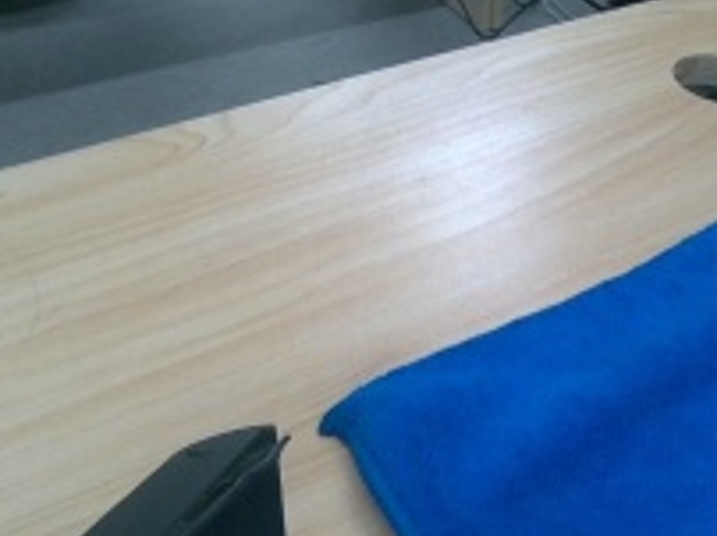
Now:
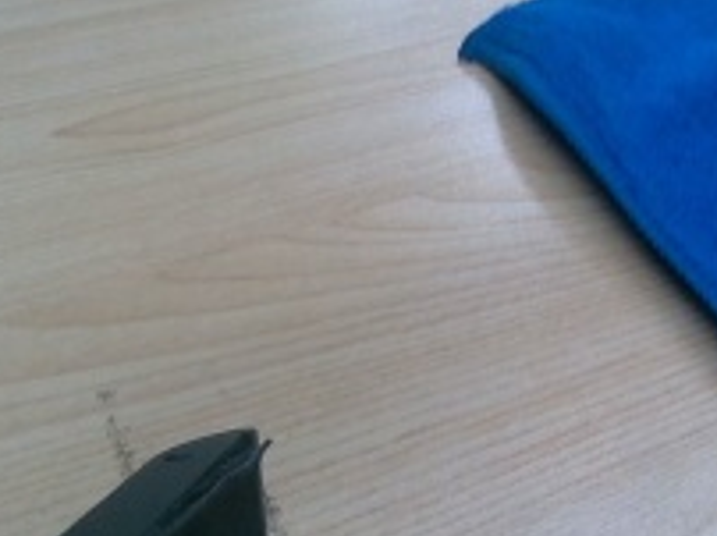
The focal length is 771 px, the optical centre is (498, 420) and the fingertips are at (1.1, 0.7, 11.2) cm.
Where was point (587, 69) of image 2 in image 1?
[430, 446]
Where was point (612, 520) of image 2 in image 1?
out of view
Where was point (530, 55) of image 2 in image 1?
[374, 449]
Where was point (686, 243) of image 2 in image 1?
out of view
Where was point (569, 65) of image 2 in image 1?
[413, 447]
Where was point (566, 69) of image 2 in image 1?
[409, 454]
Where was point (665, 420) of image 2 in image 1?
out of view
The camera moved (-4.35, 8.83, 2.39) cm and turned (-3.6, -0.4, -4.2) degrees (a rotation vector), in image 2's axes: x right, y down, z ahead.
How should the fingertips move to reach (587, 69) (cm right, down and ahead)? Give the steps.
Match in image 1: (430, 446)
Lens distortion: small
With the camera's turn undone = (430, 446) rotated by (3.6, 0.4, 4.2) degrees = (435, 393)
Disparity in y = 393 - 69 = 324 px
Pixels from centre = 393 - 420 = -27 px
Depth = (focal length · move down - pixels from centre · move ahead) / disparity = (771 · 8.83 - (-27) · 2.39) / 324 = (6807.93 - (-64.53)) / 324 = 6872.46 / 324 = 21.2 cm
Right of the camera = (x - centre x) · depth / focal length = (587 - 498) · 21.2 / 771 = 2.4 cm
Down from the camera = (y - centre y) · depth / focal length = (69 - 420) · 21.2 / 771 = -9.7 cm
From the fingertips = (right, down, depth) - fingertips = (2.4, -9.7, 21.2) - (1.1, 0.7, 11.2) = (1.3, -10.4, 10.0) cm
Would the fingertips close on that exact spot? no
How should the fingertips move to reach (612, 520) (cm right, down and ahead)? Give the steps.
Match in image 1: out of view, so can't triangulate
Depth by eye ≈ 14.5 cm
Right of the camera = (x - centre x) · depth / focal length = (612 - 498) · 14.5 / 771 = 2.1 cm
Down from the camera = (y - centre y) · depth / focal length = (520 - 420) · 14.5 / 771 = 1.9 cm
From the fingertips = (right, down, depth) - fingertips = (2.1, 1.9, 14.5) - (1.1, 0.7, 11.2) = (1.0, 1.2, 3.3) cm
Would the fingertips close on that exact spot? no
